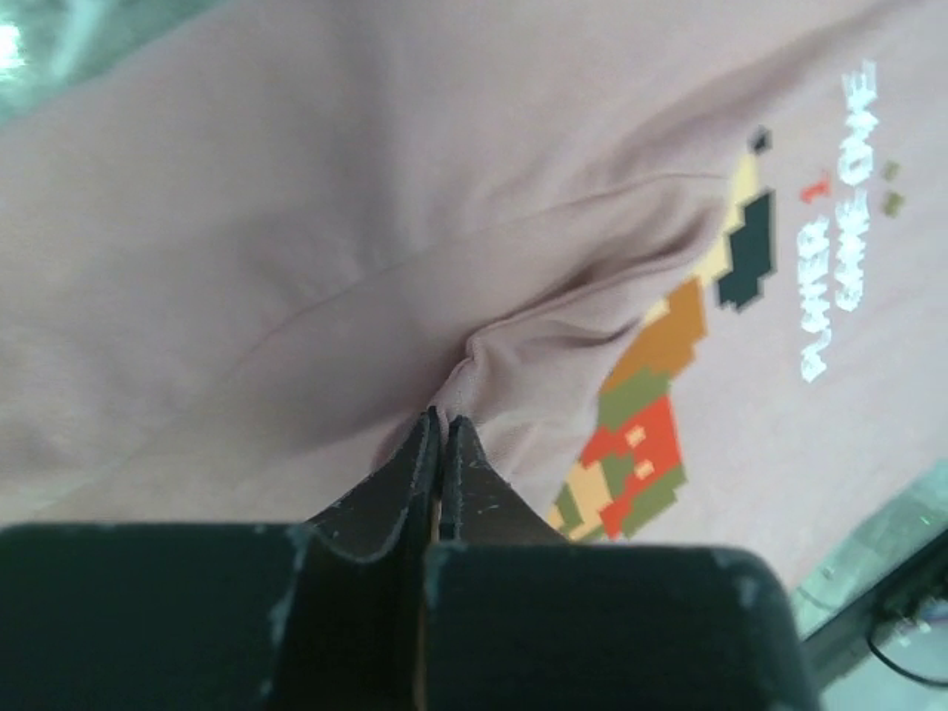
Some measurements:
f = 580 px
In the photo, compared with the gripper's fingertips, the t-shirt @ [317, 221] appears higher.
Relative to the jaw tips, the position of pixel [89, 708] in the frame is lower.
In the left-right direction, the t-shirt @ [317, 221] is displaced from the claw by 0.026m left.
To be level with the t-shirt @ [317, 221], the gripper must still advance 0.016m.
